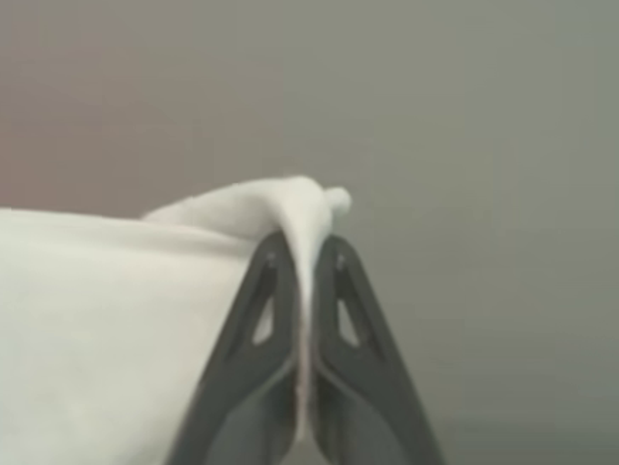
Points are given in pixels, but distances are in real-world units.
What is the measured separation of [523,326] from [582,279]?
4.2cm

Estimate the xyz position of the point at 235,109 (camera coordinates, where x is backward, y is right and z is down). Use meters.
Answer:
(-0.296, -0.032, -0.053)

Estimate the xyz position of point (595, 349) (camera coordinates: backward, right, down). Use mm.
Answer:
(-378, 152, 62)

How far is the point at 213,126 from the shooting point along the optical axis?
303 millimetres

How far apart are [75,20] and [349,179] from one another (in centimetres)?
13.6

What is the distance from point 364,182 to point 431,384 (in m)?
0.148

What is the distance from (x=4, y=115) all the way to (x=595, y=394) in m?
0.347

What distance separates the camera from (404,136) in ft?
0.980

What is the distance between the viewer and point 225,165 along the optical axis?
31.6 cm

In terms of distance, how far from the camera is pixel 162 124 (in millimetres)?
304

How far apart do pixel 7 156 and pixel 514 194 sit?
23.7 cm

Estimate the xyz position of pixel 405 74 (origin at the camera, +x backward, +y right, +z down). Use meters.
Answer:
(-0.279, 0.039, -0.064)

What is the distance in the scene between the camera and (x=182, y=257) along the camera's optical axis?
0.137m

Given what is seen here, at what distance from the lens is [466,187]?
314 mm

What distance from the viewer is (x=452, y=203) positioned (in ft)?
1.054

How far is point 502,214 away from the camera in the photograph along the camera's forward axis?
324 millimetres

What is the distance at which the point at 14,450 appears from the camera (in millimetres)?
137

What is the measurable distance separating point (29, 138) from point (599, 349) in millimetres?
310
